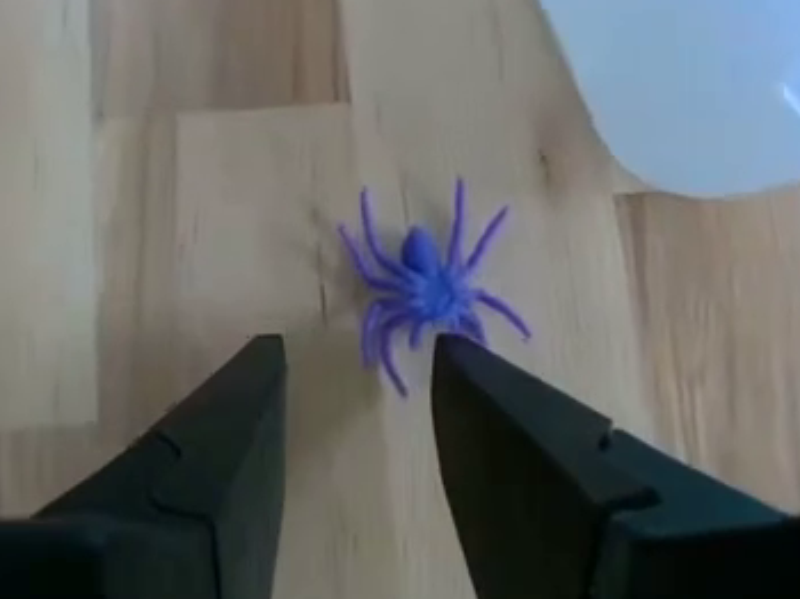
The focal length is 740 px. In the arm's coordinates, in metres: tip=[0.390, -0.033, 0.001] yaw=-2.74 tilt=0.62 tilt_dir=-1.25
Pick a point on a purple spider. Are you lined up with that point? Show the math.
Purple spider: at (424, 284)
Spot straight below the gripper: (364, 367)
Offset right in the image: about 0.010 m
Offset up in the image: about 0.013 m
Image right, in the arm's axes = (cos(yaw), sin(yaw)) = (cos(-2.74), sin(-2.74)) = (-0.920, -0.391)
Image up, in the arm's axes = (-sin(yaw), cos(yaw)) = (0.391, -0.920)
Move = offset right * image right + offset up * image up = 0.010 * (-0.920, -0.391) + 0.013 * (0.391, -0.920) = (-0.004, -0.016) m
New position = tip + move = (0.390, -0.033) + (-0.004, -0.016) = (0.386, -0.049) m
Distance to move = sqrt((-0.004)^2 + (-0.016)^2) = 0.016 m
Lined up (within 0.02 m)? 0.016 < 0.02, so yes
